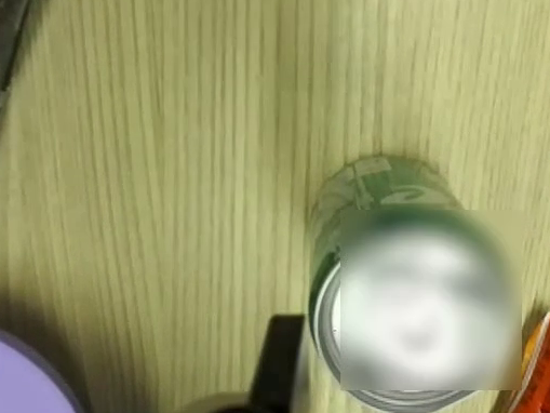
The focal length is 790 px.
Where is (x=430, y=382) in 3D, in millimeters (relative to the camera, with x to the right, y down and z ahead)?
(41, 46, 202)

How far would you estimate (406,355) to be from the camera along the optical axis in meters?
0.198

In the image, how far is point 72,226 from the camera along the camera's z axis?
31.2 cm

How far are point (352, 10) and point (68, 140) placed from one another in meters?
0.114

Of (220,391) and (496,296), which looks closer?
(496,296)

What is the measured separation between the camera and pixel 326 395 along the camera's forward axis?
32.6cm

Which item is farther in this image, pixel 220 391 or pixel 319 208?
pixel 220 391

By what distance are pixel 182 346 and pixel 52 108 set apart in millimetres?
103

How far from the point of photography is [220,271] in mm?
315

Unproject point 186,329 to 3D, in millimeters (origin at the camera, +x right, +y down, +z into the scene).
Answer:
(-35, 49, 322)

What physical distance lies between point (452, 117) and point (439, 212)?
0.105 metres

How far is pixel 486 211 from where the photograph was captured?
0.307m

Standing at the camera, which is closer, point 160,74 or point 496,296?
point 496,296

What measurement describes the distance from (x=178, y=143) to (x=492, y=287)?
14.7cm

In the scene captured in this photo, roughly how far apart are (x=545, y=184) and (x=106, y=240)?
17.2 cm

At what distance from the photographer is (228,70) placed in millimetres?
296

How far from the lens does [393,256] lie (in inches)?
7.46

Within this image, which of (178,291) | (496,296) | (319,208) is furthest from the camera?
(178,291)

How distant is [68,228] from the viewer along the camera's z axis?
1.025 feet

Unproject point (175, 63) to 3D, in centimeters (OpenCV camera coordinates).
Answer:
(-3.5, -5.1, 29.6)

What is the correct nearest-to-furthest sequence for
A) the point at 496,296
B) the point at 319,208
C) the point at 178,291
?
the point at 496,296, the point at 319,208, the point at 178,291

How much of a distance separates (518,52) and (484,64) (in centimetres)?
1.3

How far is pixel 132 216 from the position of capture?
1.018ft
